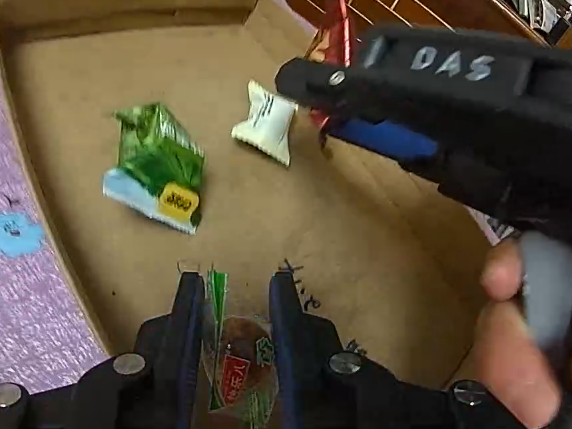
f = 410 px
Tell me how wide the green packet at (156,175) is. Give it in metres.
0.036
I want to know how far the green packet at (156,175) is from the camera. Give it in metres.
0.163
